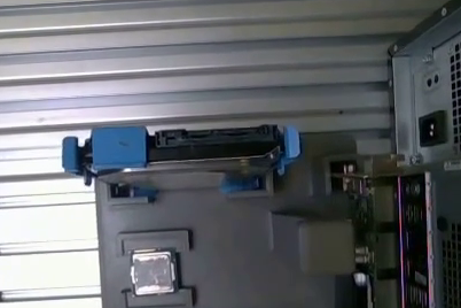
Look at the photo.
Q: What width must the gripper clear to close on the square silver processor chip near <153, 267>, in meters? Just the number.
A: 0.036
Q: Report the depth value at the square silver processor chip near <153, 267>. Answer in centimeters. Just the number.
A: 36.1
